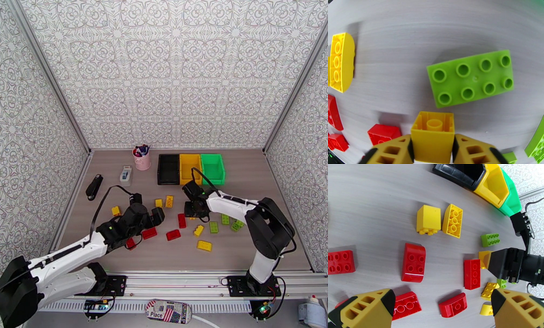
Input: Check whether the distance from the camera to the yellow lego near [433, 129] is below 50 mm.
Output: no
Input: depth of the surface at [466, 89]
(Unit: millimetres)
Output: 74
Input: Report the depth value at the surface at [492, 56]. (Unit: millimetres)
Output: 67
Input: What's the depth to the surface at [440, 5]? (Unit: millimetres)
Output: 82
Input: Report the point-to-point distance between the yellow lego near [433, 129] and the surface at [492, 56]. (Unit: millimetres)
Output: 64
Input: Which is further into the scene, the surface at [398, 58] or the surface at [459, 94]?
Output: surface at [398, 58]
